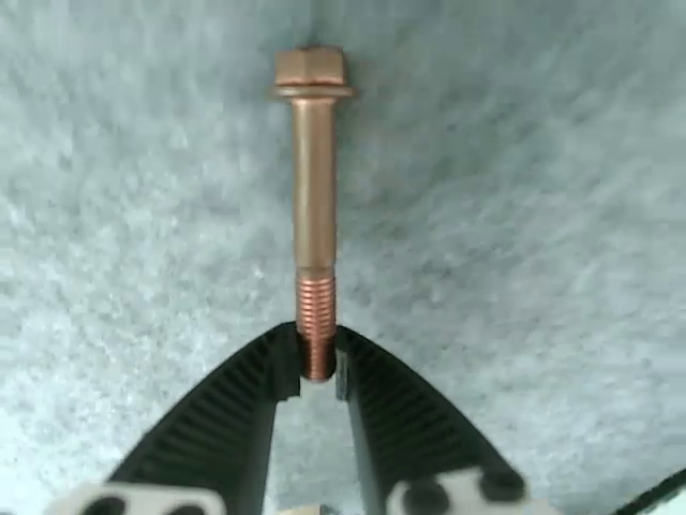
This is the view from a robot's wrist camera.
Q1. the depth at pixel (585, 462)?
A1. Roughly 8.4 inches

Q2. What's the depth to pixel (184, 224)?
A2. Roughly 5.3 inches

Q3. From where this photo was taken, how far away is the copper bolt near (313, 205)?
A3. Roughly 4.2 inches

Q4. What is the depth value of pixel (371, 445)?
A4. Roughly 3.6 inches

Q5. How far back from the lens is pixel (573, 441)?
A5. Roughly 8.0 inches

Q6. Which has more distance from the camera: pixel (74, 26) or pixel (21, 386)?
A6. Pixel (21, 386)

